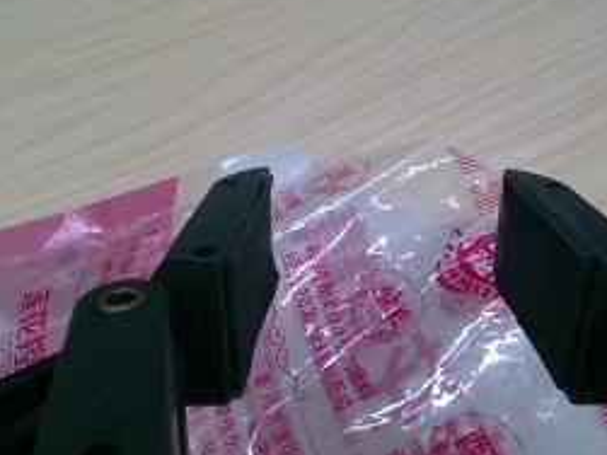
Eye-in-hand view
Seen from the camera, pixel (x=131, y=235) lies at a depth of 17.0 centimetres.
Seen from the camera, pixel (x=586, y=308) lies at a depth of 7.4 centimetres.
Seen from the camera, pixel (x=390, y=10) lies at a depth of 26.7 centimetres.
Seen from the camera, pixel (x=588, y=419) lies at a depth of 14.2 centimetres.
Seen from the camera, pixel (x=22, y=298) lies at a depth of 16.5 centimetres.
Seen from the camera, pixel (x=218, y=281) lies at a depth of 7.7 centimetres.
